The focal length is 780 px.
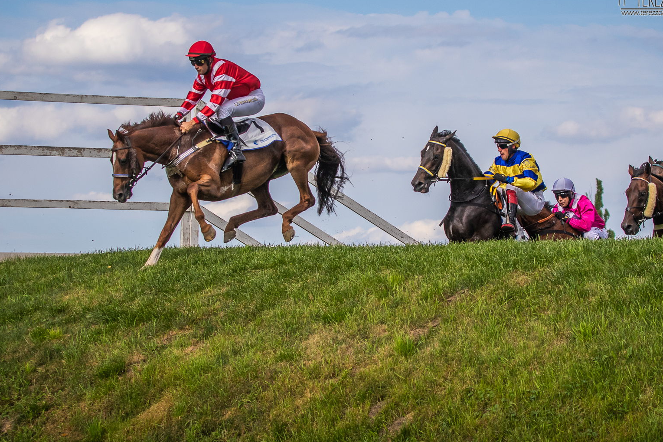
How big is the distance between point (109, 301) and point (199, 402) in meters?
3.64

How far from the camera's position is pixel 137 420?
829 cm

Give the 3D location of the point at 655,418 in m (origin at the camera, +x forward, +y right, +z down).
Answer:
(6.34, 2.62, 1.60)

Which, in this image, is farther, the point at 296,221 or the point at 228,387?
the point at 296,221

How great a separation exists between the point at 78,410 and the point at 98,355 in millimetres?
1002

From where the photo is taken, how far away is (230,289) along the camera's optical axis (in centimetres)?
1077

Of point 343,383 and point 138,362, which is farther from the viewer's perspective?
point 138,362

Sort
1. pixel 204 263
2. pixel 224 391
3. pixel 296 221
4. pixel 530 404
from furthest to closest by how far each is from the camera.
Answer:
pixel 296 221
pixel 204 263
pixel 224 391
pixel 530 404

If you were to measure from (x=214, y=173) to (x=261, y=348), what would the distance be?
4.80 m

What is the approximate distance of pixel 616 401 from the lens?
6.64 m

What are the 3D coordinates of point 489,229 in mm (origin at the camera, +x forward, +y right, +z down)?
(13448, 2717, 141)

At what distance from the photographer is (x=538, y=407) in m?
6.81

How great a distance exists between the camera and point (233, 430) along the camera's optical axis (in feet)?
25.4

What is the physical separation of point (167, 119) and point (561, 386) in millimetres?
9012

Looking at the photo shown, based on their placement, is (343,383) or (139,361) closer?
(343,383)

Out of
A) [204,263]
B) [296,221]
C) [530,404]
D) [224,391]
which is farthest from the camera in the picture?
[296,221]

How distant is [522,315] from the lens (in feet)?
27.4

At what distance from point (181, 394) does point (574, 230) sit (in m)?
9.05

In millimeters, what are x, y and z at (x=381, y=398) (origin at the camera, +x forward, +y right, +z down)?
(7551, 479, 1703)

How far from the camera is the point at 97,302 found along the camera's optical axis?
446 inches

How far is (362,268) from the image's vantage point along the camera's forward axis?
10.7 meters

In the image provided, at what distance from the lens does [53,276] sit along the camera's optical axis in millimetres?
12916

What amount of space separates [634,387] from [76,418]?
18.9 ft
